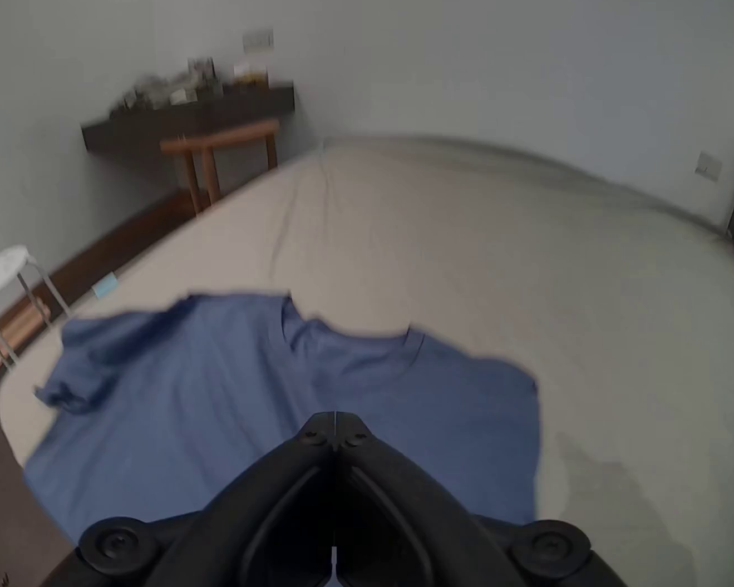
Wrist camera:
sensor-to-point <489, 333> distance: 38.2 cm
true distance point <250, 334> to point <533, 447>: 32.2 cm
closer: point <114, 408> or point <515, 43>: point <114, 408>
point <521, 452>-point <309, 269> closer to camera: point <521, 452>
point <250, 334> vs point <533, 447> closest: point <533, 447>
